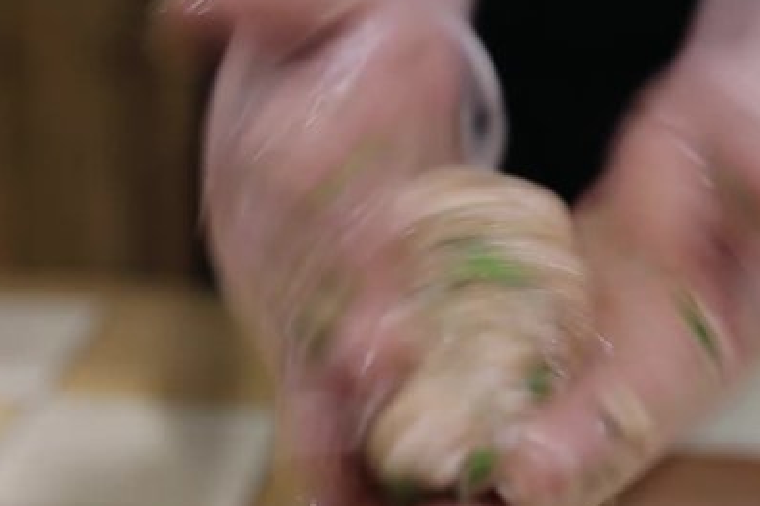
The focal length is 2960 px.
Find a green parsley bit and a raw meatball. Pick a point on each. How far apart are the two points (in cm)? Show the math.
Green parsley bit: pixel (489, 268), depth ~ 84.8 cm
Raw meatball: pixel (478, 326), depth ~ 83.8 cm
Gap in the image plane ~ 1.7 cm
Depth gap = 84.8 - 83.8 = 1.0 cm
Distance = sqrt(gap in the image plane**2 + depth gap**2) = sqrt(1.7**2 + 1.0**2) = 2.0 cm
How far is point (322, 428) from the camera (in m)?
0.861
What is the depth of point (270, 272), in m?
0.900
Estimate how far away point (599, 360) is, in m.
0.858
